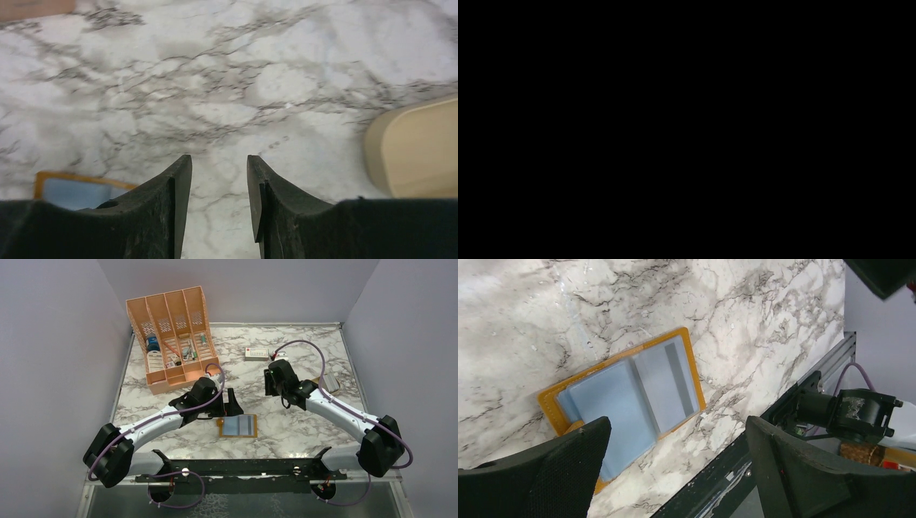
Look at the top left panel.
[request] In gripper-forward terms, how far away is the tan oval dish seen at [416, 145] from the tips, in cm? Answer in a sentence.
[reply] The along-axis distance from the fingertips to the tan oval dish seen at [416, 145] works out to 7.0cm.
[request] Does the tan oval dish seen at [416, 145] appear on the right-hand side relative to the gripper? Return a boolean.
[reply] true
